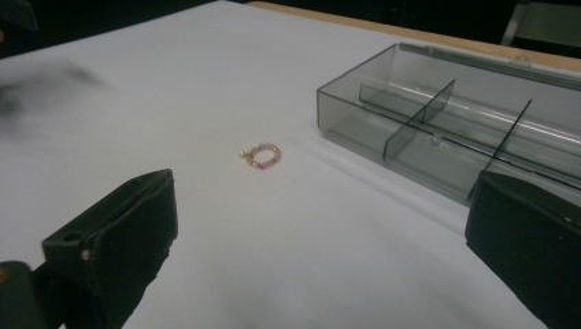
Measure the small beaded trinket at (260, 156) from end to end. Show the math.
True size: about 2.8 cm
Opposite edges: (248, 162), (280, 149)
Size in the image = sqrt((280 - 248)^2 + (162 - 149)^2) = 35 px
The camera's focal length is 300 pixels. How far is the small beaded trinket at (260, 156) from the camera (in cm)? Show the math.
Depth = focal length * true size / size in the image = 300 * 2.8 / 35 = 24.0 cm
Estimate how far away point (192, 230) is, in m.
0.188
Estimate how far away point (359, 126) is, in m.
0.214
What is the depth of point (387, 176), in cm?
21.5
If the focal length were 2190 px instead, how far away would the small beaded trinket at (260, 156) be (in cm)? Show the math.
Depth = focal length * true size / size in the image = 2190 * 2.8 / 35 = 175.2 cm
